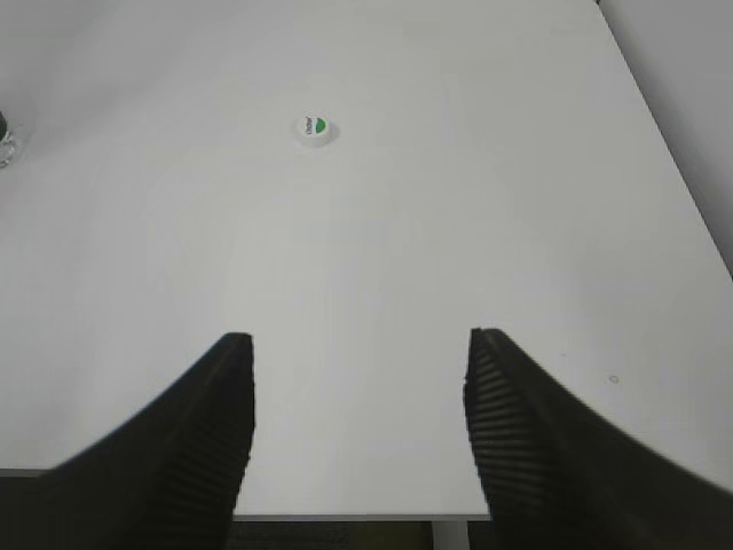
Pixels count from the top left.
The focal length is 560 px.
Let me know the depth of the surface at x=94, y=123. The surface at x=94, y=123 is at a depth of 50.1cm.
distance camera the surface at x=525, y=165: As far as I can tell, the surface at x=525, y=165 is 51.0cm from the camera.
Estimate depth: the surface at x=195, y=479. The range from the camera to the surface at x=195, y=479 is 8.2cm.
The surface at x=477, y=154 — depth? From the viewpoint of this photo, the surface at x=477, y=154 is 51.5cm away.
